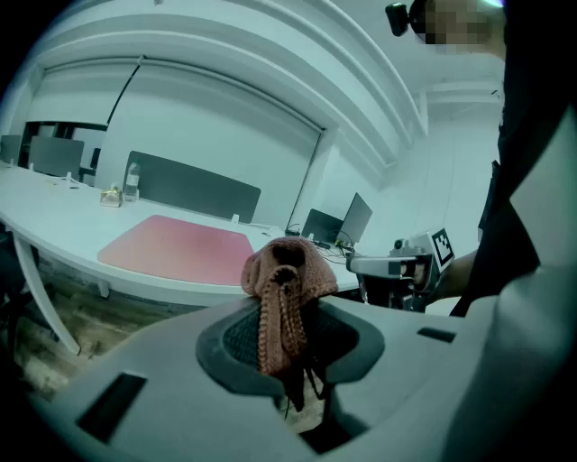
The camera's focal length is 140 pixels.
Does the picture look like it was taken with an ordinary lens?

No, it has strong fisheye distortion.

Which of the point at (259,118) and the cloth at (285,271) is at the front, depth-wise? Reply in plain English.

Comparing how far the point at (259,118) and the cloth at (285,271) are from the camera, the nearer is the cloth at (285,271).

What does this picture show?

It shows a wide-angle view of an office-like room, with a brownish knitted item held at a dark gripper in front of a white desk and a person standing at the right.

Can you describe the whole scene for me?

A bright, white-walled room with long white desks is seen through a wide-angle camera. A pinkish-red mat lies on the nearest desk, along with a clear bottle and a small box, and there are grey divider panels and monitors further back. In front, a brown-red knitted item hangs at a dark gripper, while a person in dark clothing with a blurred face stands on the right holding a device with a black-and-white marker.

